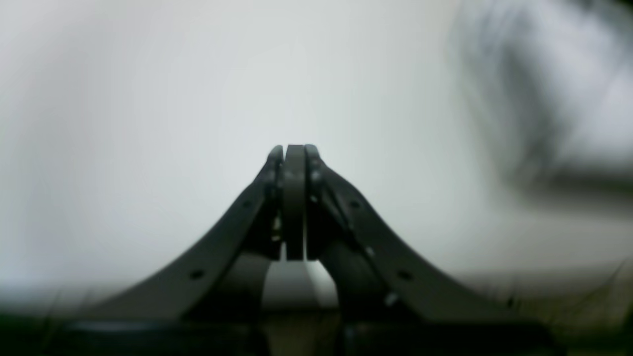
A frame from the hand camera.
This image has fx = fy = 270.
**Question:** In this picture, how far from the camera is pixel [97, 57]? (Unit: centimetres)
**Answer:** 18.7 centimeters

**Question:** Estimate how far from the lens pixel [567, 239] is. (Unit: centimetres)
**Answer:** 16.5 centimeters

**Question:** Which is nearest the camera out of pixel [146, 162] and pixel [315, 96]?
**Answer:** pixel [146, 162]

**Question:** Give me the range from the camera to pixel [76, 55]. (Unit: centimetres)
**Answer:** 18.6 centimeters

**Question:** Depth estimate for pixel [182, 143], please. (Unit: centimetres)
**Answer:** 16.9 centimeters

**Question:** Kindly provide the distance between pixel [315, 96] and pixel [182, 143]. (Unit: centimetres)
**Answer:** 9.3 centimeters

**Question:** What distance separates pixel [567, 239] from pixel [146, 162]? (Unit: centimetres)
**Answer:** 26.2 centimeters

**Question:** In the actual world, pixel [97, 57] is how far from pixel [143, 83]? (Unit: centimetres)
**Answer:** 4.1 centimeters

